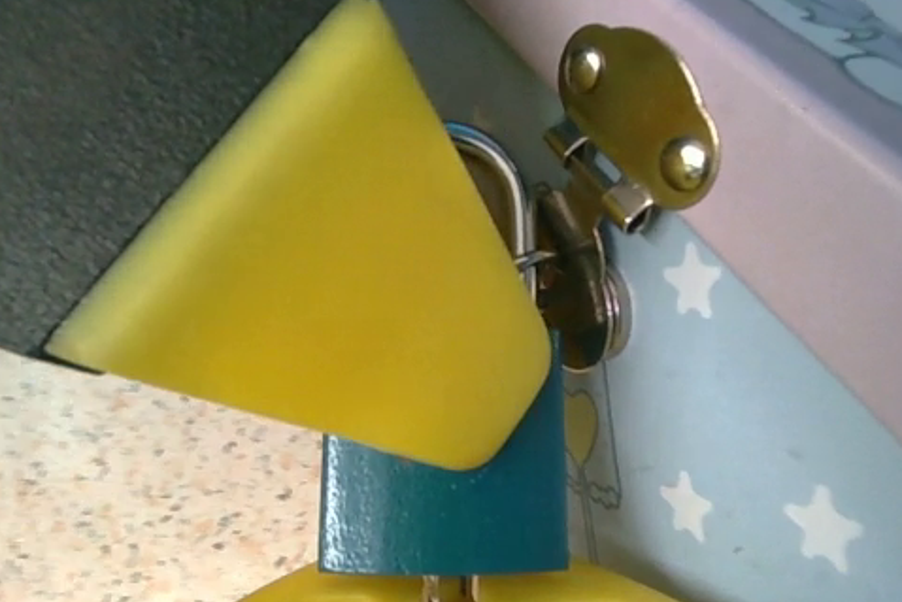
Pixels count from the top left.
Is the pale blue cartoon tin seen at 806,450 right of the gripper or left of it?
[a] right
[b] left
a
